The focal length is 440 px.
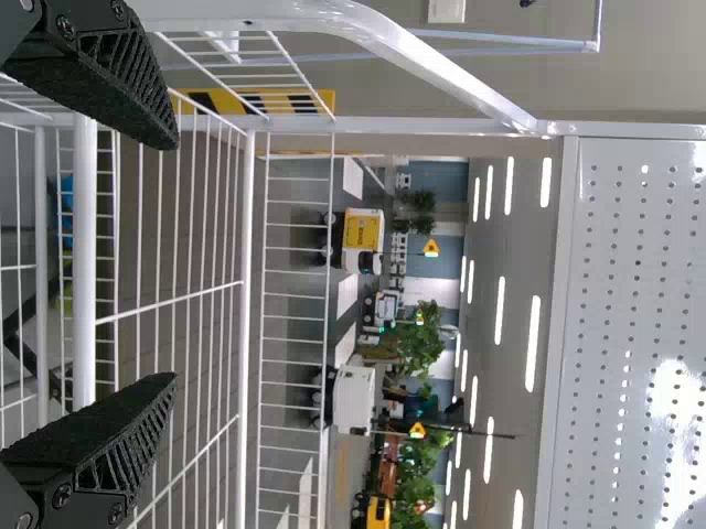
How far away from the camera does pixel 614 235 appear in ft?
1.47

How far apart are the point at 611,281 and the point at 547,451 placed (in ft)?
0.65

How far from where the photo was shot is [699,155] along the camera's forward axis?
432 millimetres

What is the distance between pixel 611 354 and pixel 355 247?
4.36 m

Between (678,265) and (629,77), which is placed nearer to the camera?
(678,265)

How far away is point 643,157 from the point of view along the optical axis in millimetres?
438

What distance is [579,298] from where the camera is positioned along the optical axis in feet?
1.49

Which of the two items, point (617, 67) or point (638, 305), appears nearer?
point (638, 305)

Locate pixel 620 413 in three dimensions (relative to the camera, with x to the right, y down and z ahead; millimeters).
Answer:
(287, 164, 458)

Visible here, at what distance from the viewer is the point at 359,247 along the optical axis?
4.79 m

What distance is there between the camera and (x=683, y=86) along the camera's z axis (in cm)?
130.1

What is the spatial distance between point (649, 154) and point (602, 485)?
355mm

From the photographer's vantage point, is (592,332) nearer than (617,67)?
Yes

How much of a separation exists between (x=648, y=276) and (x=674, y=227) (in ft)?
0.18

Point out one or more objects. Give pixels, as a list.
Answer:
- wire top shelf [245, 220]

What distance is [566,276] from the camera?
45.5 centimetres

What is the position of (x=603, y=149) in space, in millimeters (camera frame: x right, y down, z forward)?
(259, -114, 442)

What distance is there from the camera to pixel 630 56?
1321 millimetres
